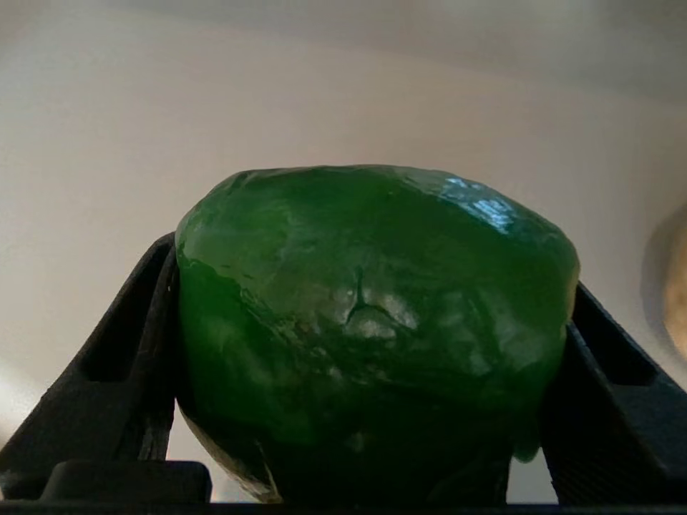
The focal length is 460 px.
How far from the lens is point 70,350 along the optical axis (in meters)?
0.172

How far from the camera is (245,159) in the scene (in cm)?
21.7

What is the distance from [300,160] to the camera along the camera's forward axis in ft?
0.697

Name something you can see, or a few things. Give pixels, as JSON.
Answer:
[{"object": "pepper", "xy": [376, 300]}]

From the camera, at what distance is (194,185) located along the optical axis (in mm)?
212

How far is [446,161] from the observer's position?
205mm
